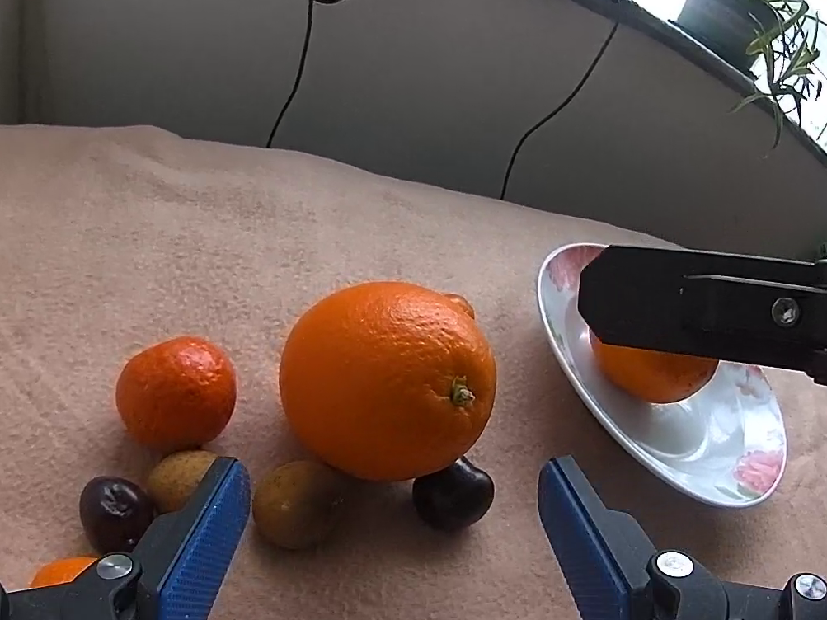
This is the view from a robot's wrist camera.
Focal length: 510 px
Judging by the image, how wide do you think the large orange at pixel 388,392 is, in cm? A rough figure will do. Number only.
6
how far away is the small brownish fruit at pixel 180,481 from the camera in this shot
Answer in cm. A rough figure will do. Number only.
13
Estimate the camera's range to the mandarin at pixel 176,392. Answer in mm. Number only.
137
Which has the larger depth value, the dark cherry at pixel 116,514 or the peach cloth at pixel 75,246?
peach cloth
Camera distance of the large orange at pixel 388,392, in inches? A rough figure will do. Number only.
5
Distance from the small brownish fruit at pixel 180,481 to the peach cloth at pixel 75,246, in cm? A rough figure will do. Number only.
13
